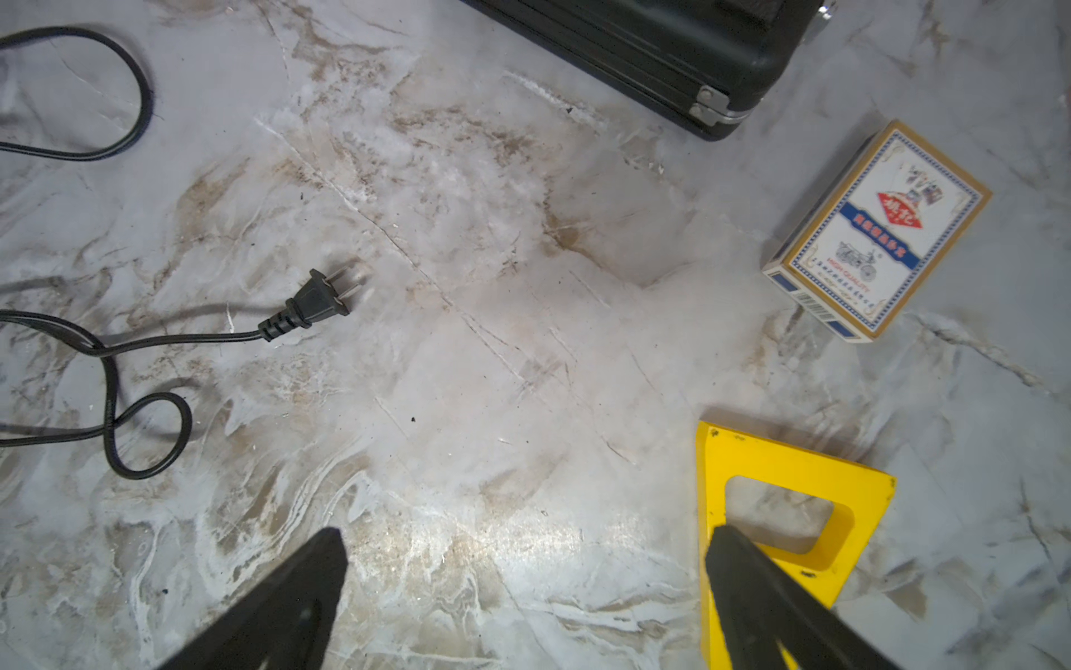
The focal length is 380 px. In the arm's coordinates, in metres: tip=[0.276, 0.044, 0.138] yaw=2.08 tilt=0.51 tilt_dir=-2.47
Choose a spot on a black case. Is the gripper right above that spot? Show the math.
Black case: pixel (693, 57)
Where the gripper would land: (549, 436)
Error right in the image ≈ 0.067 m
Error up in the image ≈ 0.169 m
Image right, in the arm's axes = (cos(yaw), sin(yaw)) = (cos(2.08), sin(2.08)) = (-0.487, 0.873)
Image up, in the arm's axes = (-sin(yaw), cos(yaw)) = (-0.873, -0.487)
Move = error right * image right + error up * image up = 0.067 * (-0.487, 0.873) + 0.169 * (-0.873, -0.487) = (-0.180, -0.024) m
Goal = tip + move = (0.276, 0.044) + (-0.180, -0.024) = (0.096, 0.020) m
Length of the move = sqrt((-0.180)^2 + (-0.024)^2) = 0.182 m
Lined up (within 0.02 m)? 0.182 >= 0.02, so no
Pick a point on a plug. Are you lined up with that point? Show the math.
Plug: pixel (314, 303)
Where the gripper would land: (549, 436)
Error right in the image ≈ -0.136 m
Error up in the image ≈ 0.071 m
Image right, in the arm's axes = (cos(yaw), sin(yaw)) = (cos(2.08), sin(2.08)) = (-0.487, 0.873)
Image up, in the arm's axes = (-sin(yaw), cos(yaw)) = (-0.873, -0.487)
Move = error right * image right + error up * image up = -0.136 * (-0.487, 0.873) + 0.071 * (-0.873, -0.487) = (0.004, -0.153) m
Goal = tip + move = (0.276, 0.044) + (0.004, -0.153) = (0.280, -0.109) m
Length of the move = sqrt(0.004^2 + (-0.153)^2) = 0.153 m
Lined up (within 0.02 m)? 0.153 >= 0.02, so no
